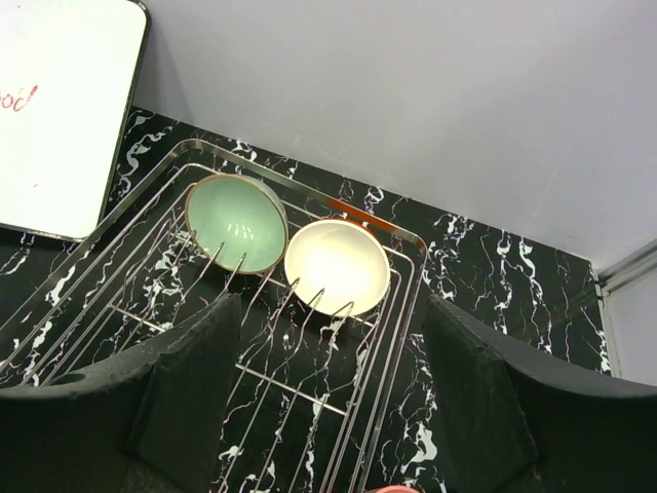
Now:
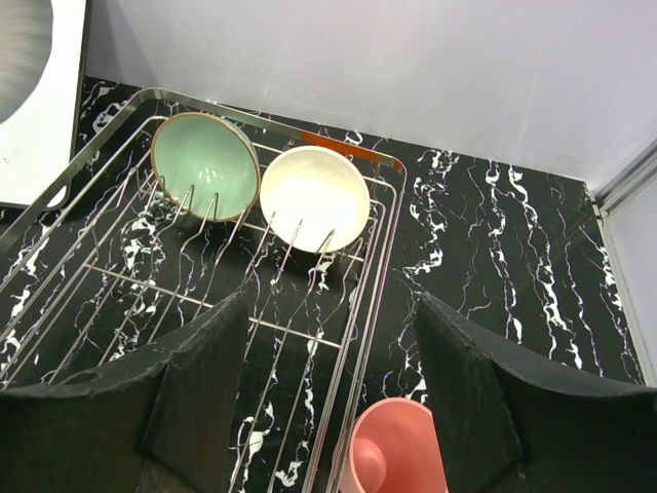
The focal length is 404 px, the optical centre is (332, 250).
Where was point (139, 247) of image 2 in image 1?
[160, 287]
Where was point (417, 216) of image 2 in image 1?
[428, 281]
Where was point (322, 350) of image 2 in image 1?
[327, 413]
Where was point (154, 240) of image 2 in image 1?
[175, 282]
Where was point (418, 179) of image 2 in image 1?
[433, 243]
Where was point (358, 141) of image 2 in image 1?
[380, 198]
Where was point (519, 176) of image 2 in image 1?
[529, 249]
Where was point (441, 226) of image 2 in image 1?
[451, 295]
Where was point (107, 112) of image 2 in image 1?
[141, 143]
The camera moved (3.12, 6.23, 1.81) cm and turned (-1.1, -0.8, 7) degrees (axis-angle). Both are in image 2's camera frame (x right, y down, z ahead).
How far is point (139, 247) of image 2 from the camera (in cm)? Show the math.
Same point in image 1: (160, 287)
Lens distortion: small
With the camera's turn undone = (160, 287) rotated by (1.1, 0.8, -7) degrees = (172, 299)
Shift in y = 299 - 247 = 52 px
Pixels from centre = 299 - 250 = 49 px
Depth = (focal length · move down - pixels from centre · move ahead) / shift = (404 · 6.23 - 49 · 1.81) / 52 = (2516.92 - 88.69) / 52 = 2428.23 / 52 = 46.7 cm
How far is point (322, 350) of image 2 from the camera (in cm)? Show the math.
Same point in image 1: (327, 413)
Lens distortion: small
With the camera's turn undone = (327, 413) rotated by (1.1, 0.8, -7) degrees = (352, 403)
Shift in y = 403 - 350 = 53 px
Pixels from centre = 403 - 250 = 153 px
Depth = (focal length · move down - pixels from centre · move ahead) / shift = (404 · 6.23 - 153 · 1.81) / 53 = (2516.92 - 276.93) / 53 = 2239.99 / 53 = 42.3 cm
